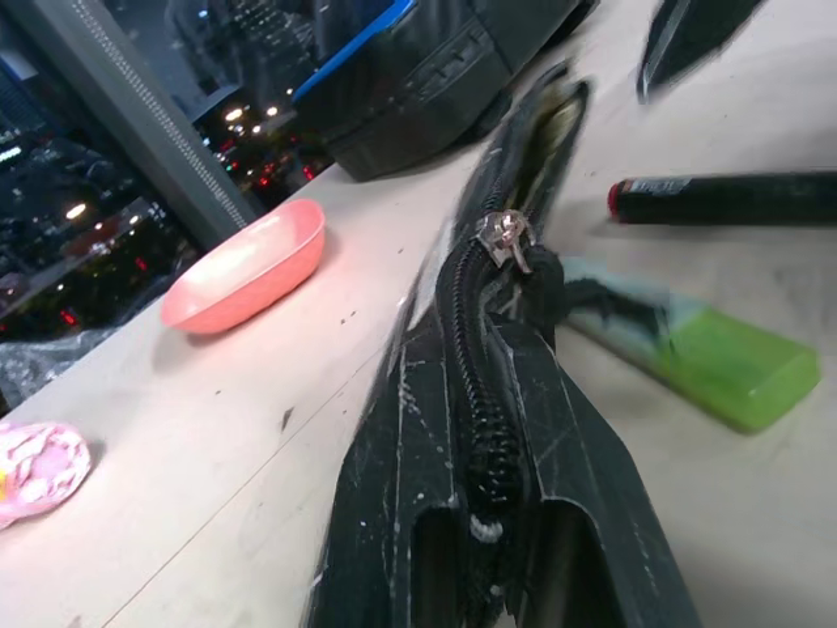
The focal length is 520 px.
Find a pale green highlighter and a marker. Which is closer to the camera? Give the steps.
Pale green highlighter: pixel (746, 373), depth: about 13.5 cm
Marker: pixel (798, 199), depth: about 18.0 cm
Compare the depths: 13.5 < 18.0
Answer: pale green highlighter
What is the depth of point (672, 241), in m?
0.210
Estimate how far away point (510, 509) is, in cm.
6.2
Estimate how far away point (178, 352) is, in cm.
42.2
